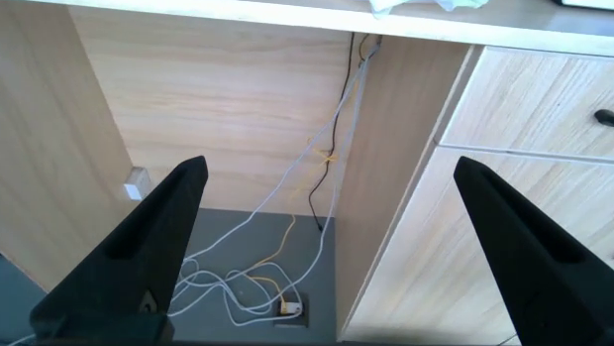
Query: Estimate depth: point x=278, y=87. A rough figure will do. Tell me briefly.
Result: About 92 cm from the camera.
Query: Check whether the distance from the camera to point x=329, y=280 is below 300 cm.
Result: yes
Query: How far away does point x=465, y=330 sit from the point where this was shot? A rough figure will do. Tell me briefly.
Result: Roughly 83 cm from the viewpoint.
Query: the depth at point x=537, y=93? A rough figure will do. Tell me briefly.
Result: Roughly 35 cm.
Query: Please report the distance between the lens and point x=604, y=47. A rough figure will do. Tell me briefly.
Result: Somewhere near 32 cm.
Query: What is the depth value of point x=314, y=12? A rough figure will do. Tell me briefly.
Result: Around 31 cm.
